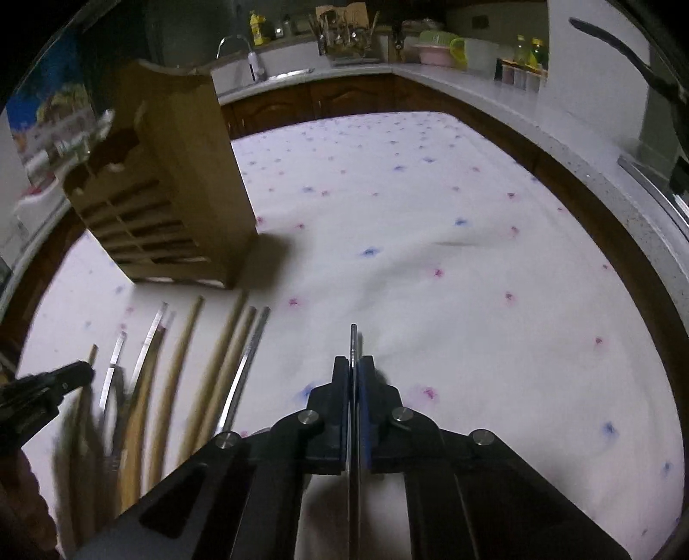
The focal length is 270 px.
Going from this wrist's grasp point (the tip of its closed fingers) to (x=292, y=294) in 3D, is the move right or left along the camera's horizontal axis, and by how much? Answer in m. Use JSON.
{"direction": "left", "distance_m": 0.038}

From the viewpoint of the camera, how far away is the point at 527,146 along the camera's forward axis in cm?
26.9

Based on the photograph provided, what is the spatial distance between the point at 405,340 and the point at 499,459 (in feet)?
0.288

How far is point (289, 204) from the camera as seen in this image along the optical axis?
0.231 m

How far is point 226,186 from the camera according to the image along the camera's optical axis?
15.7 cm

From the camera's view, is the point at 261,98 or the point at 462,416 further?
the point at 261,98

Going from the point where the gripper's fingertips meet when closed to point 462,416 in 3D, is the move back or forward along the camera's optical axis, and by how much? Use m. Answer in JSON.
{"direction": "back", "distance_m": 0.020}

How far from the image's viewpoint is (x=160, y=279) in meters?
0.194

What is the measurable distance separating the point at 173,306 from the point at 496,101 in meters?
0.537

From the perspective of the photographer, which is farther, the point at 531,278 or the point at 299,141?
the point at 299,141

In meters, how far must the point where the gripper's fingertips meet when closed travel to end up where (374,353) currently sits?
0.014

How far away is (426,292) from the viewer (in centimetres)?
15.3

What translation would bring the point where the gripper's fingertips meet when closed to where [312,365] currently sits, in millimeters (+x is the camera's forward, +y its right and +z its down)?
(6, -21, 0)

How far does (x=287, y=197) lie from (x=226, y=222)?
0.091 metres

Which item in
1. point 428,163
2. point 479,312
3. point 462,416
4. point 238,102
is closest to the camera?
point 462,416

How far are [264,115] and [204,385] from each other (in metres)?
1.197

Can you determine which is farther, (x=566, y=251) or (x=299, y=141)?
(x=299, y=141)

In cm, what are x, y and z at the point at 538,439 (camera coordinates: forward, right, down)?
(9.2, 9.3, 7.1)

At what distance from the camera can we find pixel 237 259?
183 millimetres

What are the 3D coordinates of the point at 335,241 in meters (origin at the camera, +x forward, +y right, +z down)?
(0.190, -0.011, -0.039)

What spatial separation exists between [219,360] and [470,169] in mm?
285

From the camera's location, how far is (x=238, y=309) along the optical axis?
0.163m

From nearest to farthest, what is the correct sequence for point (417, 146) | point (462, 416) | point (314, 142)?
point (462, 416), point (417, 146), point (314, 142)

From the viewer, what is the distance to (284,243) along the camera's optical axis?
0.197 metres

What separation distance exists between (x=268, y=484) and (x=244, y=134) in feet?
4.278

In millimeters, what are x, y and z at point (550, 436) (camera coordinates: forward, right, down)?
(91, 101, 71)

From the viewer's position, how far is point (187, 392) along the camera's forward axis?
0.428ft
